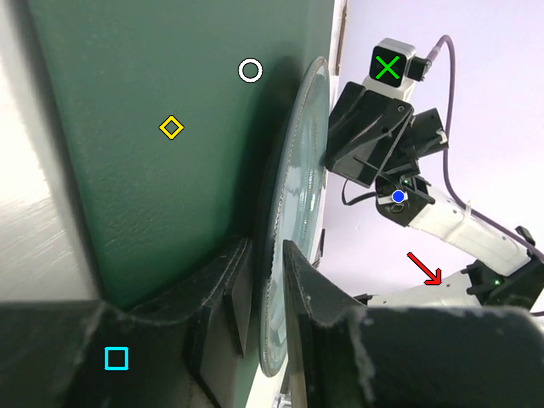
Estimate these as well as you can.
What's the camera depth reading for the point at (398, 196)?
454 millimeters
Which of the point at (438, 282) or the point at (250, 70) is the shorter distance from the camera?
the point at (250, 70)
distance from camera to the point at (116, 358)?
38 millimeters
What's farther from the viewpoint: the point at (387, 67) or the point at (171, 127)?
the point at (387, 67)
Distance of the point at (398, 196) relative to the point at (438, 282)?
250 millimeters
